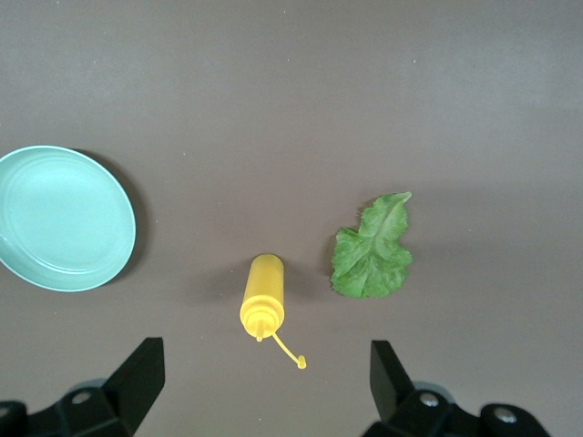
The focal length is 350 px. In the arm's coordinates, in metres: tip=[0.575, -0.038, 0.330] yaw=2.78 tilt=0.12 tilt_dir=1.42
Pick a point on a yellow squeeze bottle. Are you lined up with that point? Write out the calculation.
Yellow squeeze bottle: at (261, 314)
Going straight down, the gripper lands at: (277, 206)
Gap right in the image ≈ -0.017 m
Gap up in the image ≈ -0.085 m
Image right, in the arm's axes = (cos(yaw), sin(yaw)) = (cos(2.78), sin(2.78)) = (-0.935, 0.354)
Image up, in the arm's axes = (-sin(yaw), cos(yaw)) = (-0.354, -0.935)
Move = gap right × image right + gap up × image up = -0.017 × (-0.935, 0.354) + (-0.085) × (-0.354, -0.935) = (0.046, 0.073) m
Target = tip + move = (0.575, -0.038) + (0.046, 0.073) = (0.621, 0.035) m
Distance to move = √(0.046² + 0.073²) = 0.086 m
Lined up (within 0.02 m)? 0.086 ≥ 0.02, so no
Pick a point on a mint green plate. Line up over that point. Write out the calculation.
Mint green plate: at (67, 222)
Going straight down, the gripper lands at: (277, 206)
Gap right in the image ≈ -0.286 m
Gap up in the image ≈ -0.015 m
Image right, in the arm's axes = (cos(yaw), sin(yaw)) = (cos(2.78), sin(2.78)) = (-0.935, 0.354)
Image up, in the arm's axes = (-sin(yaw), cos(yaw)) = (-0.354, -0.935)
Move = gap right × image right + gap up × image up = -0.286 × (-0.935, 0.354) + (-0.015) × (-0.354, -0.935) = (0.273, -0.087) m
Target = tip + move = (0.575, -0.038) + (0.273, -0.087) = (0.848, -0.125) m
Distance to move = √(0.273² + (-0.087)²) = 0.287 m
Already lined up (within 0.02 m)? 0.287 ≥ 0.02, so no
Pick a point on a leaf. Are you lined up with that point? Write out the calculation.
Leaf: at (369, 259)
Going straight down, the gripper lands at: (277, 206)
Gap right in the image ≈ 0.128 m
Gap up in the image ≈ -0.078 m
Image right, in the arm's axes = (cos(yaw), sin(yaw)) = (cos(2.78), sin(2.78)) = (-0.935, 0.354)
Image up, in the arm's axes = (-sin(yaw), cos(yaw)) = (-0.354, -0.935)
Move = gap right × image right + gap up × image up = 0.128 × (-0.935, 0.354) + (-0.078) × (-0.354, -0.935) = (-0.092, 0.118) m
Target = tip + move = (0.575, -0.038) + (-0.092, 0.118) = (0.483, 0.080) m
Distance to move = √((-0.092)² + 0.118²) = 0.150 m
Lined up (within 0.02 m)? 0.150 ≥ 0.02, so no
